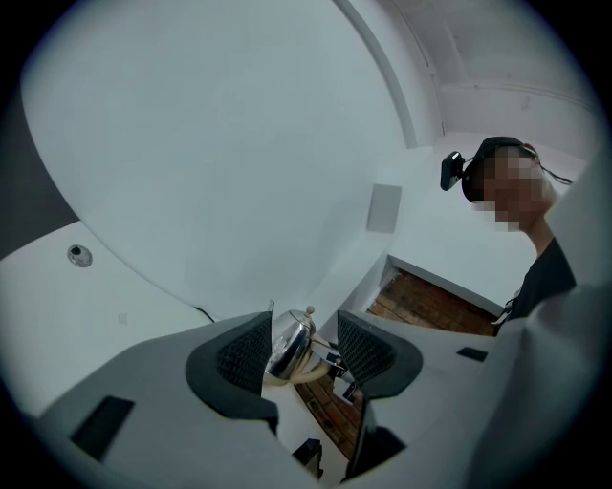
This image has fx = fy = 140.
- Find the distance between the point at column 422, row 178 and the camera. [mm] Tell me briefly.
- The point at column 422, row 178 sits 603 millimetres from the camera.
- What is the distance between the camera and the point at column 385, row 307 in mm? Tell me briefly.
- The point at column 385, row 307 has a depth from the camera of 587 millimetres.
- Determine whether the point at column 419, row 236 is positioned at a distance of less than 900 millimetres from the camera.
- Yes.
- Say the depth of the point at column 363, row 236. [mm] Tell me briefly.
- The point at column 363, row 236 has a depth from the camera of 677 millimetres.
